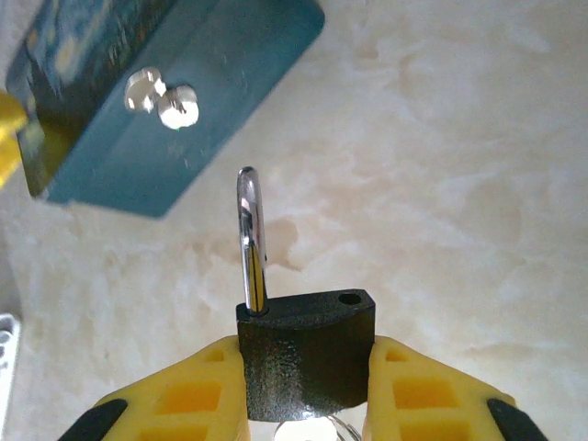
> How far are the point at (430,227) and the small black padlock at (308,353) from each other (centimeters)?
9.0 cm
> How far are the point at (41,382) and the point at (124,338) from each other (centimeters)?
11.7 cm
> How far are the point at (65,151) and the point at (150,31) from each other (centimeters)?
7.1 cm
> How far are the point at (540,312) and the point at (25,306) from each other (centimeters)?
39.9 cm
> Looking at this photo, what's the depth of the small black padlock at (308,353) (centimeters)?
8.1 cm
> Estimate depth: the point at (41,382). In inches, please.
11.6 in
